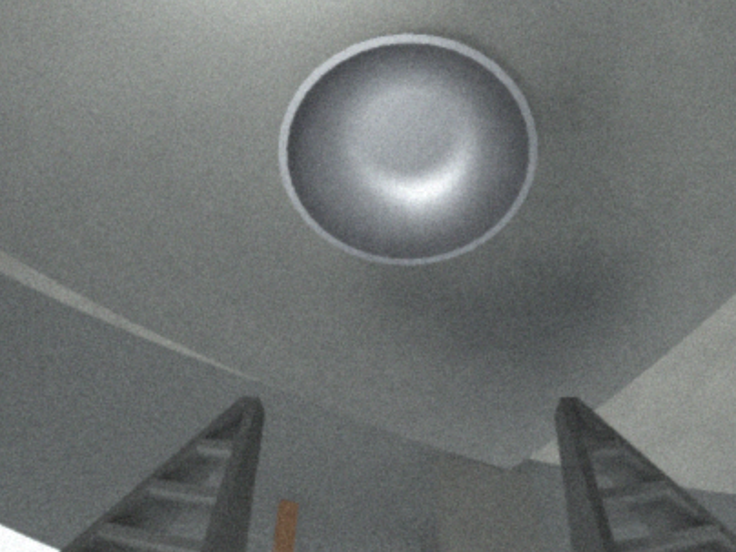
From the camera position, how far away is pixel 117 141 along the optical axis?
22.6 centimetres

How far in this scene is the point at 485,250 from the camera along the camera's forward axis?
0.844 ft

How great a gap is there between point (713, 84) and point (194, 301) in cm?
28.4

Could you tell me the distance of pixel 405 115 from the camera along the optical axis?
0.210 meters

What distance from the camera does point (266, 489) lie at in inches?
89.95

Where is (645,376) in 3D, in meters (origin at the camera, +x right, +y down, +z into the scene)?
(0.183, 0.070, 0.320)

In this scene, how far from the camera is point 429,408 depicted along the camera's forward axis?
0.340 metres

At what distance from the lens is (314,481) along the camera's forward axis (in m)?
2.212

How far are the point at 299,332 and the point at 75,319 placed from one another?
1652 mm

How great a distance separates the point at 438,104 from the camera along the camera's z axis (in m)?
0.206

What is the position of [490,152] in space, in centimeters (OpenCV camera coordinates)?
(5.0, -5.0, 21.2)

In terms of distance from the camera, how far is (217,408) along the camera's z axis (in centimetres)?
189.5
